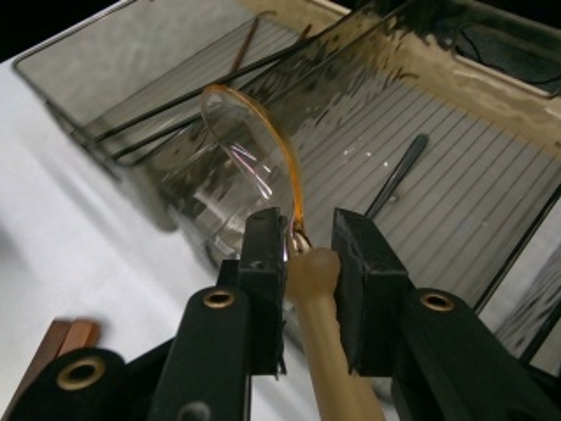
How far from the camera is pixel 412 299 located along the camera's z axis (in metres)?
0.07

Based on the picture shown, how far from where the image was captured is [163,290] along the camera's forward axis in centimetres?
24.6

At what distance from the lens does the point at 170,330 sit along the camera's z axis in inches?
9.09

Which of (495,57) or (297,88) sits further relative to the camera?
(495,57)

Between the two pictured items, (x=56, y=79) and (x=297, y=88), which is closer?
(x=297, y=88)

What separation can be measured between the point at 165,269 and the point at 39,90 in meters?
0.15

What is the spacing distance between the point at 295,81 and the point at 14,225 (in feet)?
0.77

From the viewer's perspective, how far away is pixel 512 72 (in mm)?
290

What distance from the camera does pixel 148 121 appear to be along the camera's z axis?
332 millimetres

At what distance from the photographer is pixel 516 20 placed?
0.872ft

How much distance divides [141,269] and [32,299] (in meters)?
0.07

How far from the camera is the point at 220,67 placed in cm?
36.9

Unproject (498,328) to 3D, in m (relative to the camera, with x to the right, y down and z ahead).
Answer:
(0.124, 0.068, 0.220)

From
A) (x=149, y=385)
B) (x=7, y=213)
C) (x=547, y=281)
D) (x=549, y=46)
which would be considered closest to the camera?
(x=149, y=385)

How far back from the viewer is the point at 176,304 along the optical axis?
24.0 cm

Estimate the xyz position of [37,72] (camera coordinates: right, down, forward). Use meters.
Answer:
(-0.185, -0.105, 0.283)

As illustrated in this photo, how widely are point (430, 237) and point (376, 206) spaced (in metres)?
0.04
